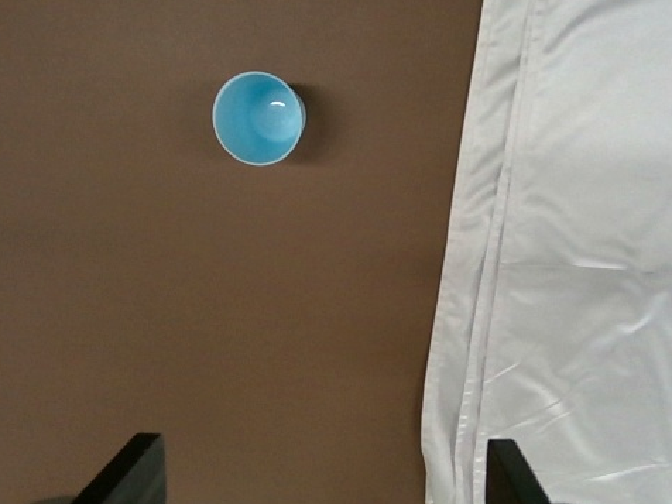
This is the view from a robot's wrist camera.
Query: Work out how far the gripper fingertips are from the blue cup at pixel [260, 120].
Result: Approximately 42.6 centimetres
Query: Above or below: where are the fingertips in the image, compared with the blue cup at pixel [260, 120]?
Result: Below
